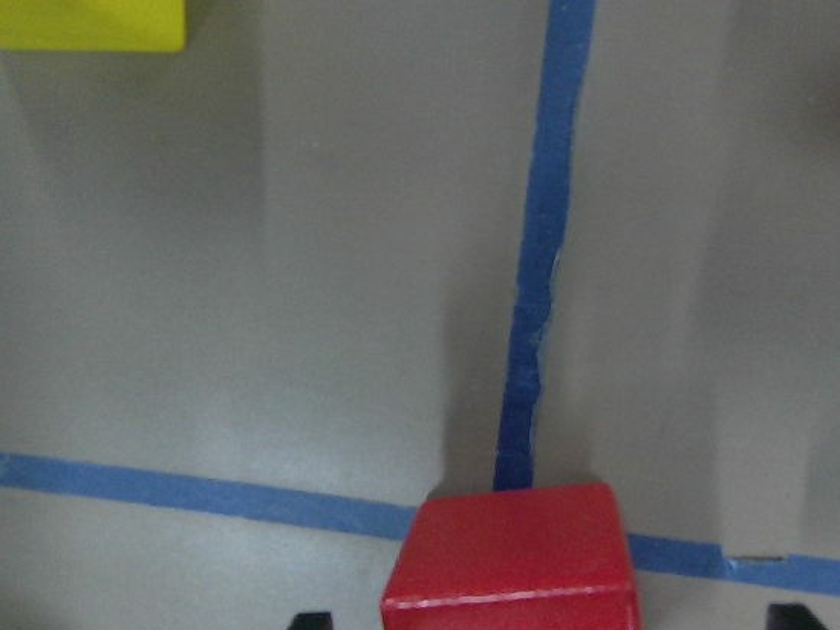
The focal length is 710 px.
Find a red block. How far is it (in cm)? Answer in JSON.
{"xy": [511, 607], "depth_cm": 13.4}
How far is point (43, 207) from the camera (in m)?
0.175
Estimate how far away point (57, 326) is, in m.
0.181
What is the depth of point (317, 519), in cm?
18.7
